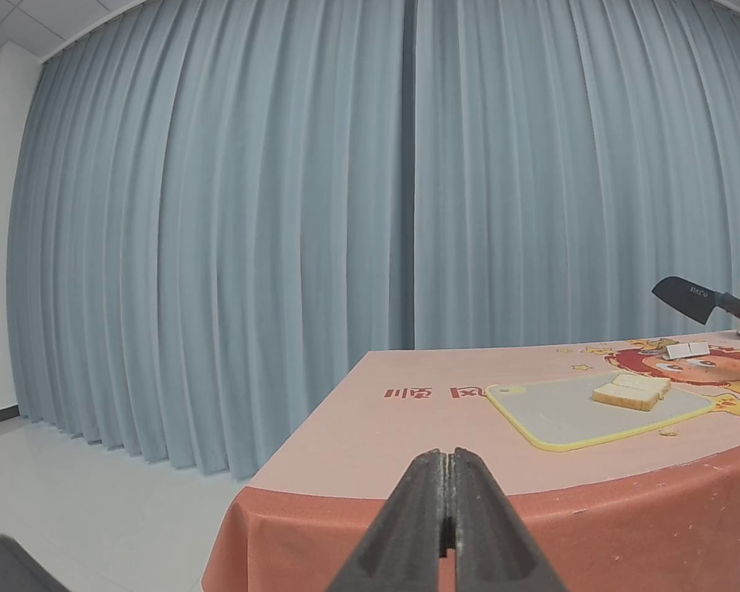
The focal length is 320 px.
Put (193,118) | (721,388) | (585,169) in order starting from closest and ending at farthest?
(721,388)
(585,169)
(193,118)

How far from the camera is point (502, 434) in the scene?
0.290m

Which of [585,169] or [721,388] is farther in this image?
[585,169]

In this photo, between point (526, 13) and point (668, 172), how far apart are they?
1.042m

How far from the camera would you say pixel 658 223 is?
3.433 feet

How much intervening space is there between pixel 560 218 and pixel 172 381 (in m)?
1.869

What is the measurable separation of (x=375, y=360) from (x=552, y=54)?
1550 millimetres

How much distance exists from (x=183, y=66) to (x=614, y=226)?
226.2 cm

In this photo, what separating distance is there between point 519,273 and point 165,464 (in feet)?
6.285

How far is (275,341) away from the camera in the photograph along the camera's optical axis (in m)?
1.364

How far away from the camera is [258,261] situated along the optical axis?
1348 millimetres

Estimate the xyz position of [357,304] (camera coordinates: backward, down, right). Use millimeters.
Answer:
(-1275, 33, -48)

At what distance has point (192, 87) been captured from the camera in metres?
1.401

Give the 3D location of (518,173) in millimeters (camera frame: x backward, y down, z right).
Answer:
(-1146, -496, 576)

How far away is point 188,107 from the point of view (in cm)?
140.3

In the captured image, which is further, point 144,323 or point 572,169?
point 144,323

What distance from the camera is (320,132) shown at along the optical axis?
1.302 metres

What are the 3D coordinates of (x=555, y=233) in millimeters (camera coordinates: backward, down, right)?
(-1136, -254, 734)

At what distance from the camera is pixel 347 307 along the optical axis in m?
1.271

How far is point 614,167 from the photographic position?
3.530ft

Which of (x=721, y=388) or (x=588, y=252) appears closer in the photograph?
(x=721, y=388)

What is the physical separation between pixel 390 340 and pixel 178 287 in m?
0.994

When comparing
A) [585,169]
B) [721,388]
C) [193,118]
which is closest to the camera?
[721,388]
